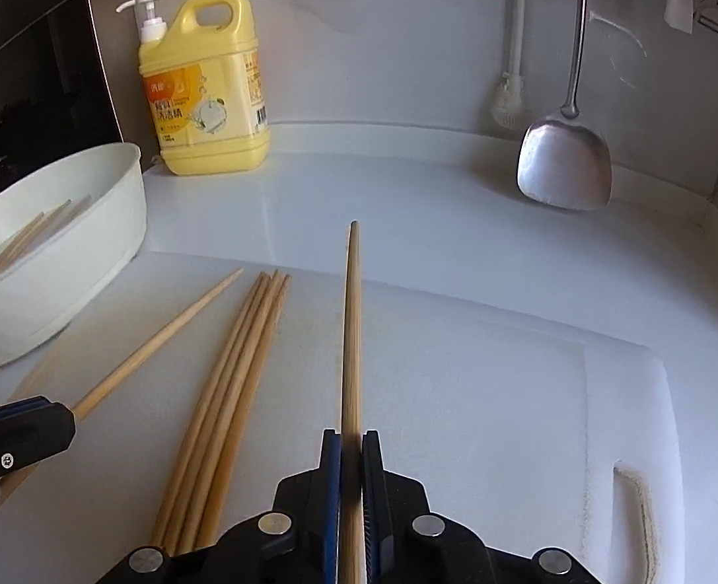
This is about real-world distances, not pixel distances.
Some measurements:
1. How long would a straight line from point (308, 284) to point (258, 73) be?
around 11.6 inches
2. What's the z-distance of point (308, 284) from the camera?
around 10.2 inches
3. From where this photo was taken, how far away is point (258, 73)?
around 15.9 inches
